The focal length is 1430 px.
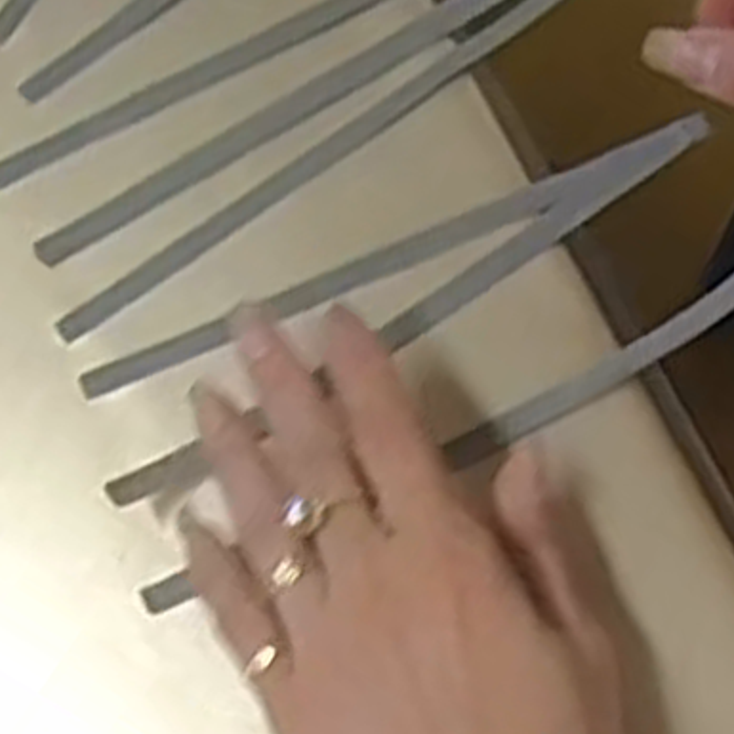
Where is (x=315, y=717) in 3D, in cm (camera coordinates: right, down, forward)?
(-1.2, 8.2, 33.3)

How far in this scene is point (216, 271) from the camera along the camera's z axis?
16.60 inches

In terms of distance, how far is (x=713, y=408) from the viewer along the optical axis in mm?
1090

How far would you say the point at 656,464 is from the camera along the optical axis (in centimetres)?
38.2

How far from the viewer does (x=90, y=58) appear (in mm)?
449

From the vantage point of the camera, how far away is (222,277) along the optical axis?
0.420 metres

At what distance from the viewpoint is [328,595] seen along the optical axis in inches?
13.21

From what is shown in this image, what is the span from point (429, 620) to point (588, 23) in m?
1.103

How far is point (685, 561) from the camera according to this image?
373mm

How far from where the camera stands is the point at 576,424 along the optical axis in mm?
386

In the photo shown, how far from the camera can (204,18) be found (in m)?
0.451

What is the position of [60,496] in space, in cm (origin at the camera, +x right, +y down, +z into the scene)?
(-8.5, 3.7, 40.8)

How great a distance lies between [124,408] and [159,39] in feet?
0.382

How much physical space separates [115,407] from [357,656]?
0.406 ft

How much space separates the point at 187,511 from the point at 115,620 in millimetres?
45

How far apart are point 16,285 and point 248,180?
73mm

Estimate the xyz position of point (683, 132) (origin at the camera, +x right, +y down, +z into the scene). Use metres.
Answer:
(0.090, -0.066, 0.407)

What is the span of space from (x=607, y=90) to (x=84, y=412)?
40.71 inches
